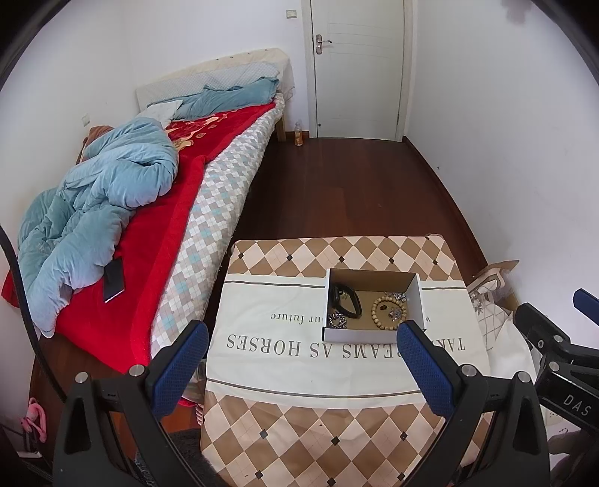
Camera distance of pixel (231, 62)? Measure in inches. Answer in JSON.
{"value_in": 54.7}
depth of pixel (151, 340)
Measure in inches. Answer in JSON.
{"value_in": 15.0}
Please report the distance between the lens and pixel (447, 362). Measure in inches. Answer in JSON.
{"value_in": 2.8}
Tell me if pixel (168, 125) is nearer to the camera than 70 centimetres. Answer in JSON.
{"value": false}
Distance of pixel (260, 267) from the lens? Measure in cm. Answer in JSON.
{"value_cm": 52.9}
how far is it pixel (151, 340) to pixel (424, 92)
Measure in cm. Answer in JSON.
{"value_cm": 220.0}
